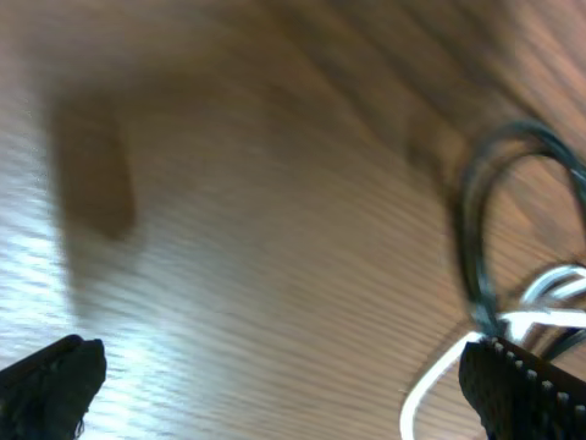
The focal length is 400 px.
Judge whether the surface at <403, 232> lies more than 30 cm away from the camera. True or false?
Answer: False
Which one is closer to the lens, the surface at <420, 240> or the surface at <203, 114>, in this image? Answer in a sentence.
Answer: The nearer to the camera, of the surface at <420, 240> and the surface at <203, 114>, is the surface at <203, 114>.
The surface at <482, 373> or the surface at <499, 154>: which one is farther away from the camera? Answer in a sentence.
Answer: Looking at the surface at <482, 373> and the surface at <499, 154>, the one further back is the surface at <499, 154>.
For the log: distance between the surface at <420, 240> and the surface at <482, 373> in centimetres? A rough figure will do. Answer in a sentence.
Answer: The straight-line distance between the surface at <420, 240> and the surface at <482, 373> is 7 cm.
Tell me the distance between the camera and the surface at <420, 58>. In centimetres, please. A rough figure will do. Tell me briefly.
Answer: The scene depth at the surface at <420, 58> is 13 cm.
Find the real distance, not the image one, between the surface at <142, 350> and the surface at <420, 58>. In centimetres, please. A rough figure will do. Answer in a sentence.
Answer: The 3D distance between the surface at <142, 350> and the surface at <420, 58> comes to 14 cm.
